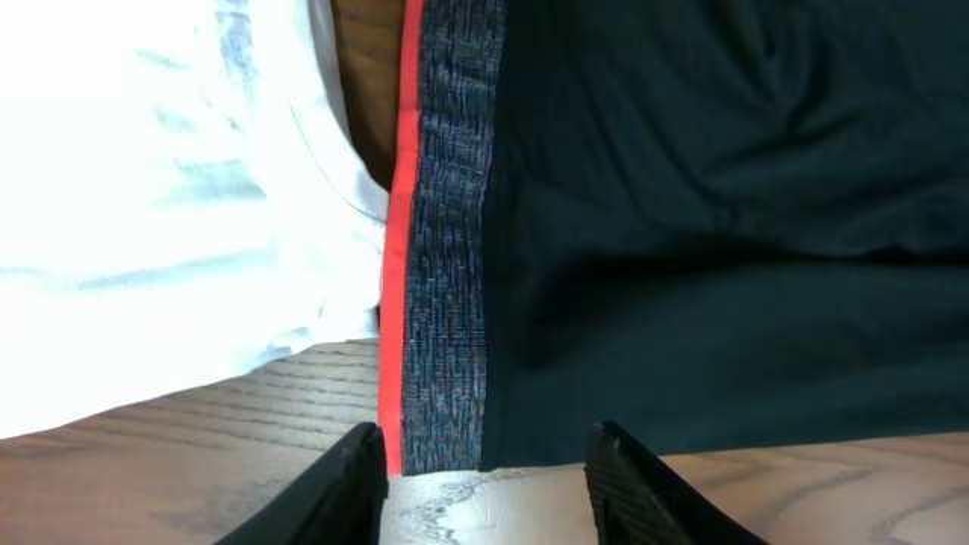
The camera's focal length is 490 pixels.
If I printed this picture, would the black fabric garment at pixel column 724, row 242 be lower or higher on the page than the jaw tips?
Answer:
higher
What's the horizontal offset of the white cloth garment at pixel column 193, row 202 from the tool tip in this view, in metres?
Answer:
0.10 m left
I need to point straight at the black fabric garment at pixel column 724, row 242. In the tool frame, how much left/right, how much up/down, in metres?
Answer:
0.13 m right, then 0.03 m down
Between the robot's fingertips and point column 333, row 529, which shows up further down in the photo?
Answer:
point column 333, row 529
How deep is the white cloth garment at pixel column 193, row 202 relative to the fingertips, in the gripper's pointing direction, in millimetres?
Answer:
~94 mm
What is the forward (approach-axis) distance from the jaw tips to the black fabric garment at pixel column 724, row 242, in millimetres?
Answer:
~183 mm
